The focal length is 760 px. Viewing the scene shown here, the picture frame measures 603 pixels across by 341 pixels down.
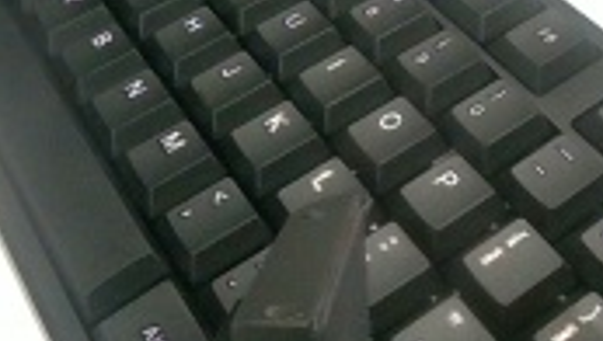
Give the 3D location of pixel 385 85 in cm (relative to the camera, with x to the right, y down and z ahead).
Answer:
(1.8, -1.8, 15.9)

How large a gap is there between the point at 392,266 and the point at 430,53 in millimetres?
52

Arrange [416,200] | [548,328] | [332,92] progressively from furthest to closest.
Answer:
[332,92], [416,200], [548,328]

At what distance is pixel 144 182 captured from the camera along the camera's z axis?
0.156m

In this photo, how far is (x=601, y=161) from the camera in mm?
135

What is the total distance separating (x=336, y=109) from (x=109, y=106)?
1.91 inches

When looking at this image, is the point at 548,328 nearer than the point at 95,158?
Yes

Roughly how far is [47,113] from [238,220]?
5.6 cm

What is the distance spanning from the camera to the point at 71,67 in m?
0.180

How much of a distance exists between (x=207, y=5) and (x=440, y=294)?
0.326 ft

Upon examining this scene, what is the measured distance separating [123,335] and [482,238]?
0.213 feet

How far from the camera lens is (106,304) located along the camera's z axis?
0.143 metres

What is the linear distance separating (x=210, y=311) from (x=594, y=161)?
0.075m

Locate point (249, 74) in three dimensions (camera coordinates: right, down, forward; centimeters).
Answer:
(-1.0, -2.0, 16.7)

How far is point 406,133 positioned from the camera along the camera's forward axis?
0.148m

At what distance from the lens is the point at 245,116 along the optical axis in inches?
6.46

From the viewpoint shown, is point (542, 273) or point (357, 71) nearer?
point (542, 273)

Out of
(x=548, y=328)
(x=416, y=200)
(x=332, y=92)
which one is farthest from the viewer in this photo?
(x=332, y=92)

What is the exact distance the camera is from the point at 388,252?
134 millimetres

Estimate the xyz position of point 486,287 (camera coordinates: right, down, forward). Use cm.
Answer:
(3.1, 2.0, 12.5)

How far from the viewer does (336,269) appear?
0.267 ft

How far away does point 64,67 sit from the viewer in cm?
18.3
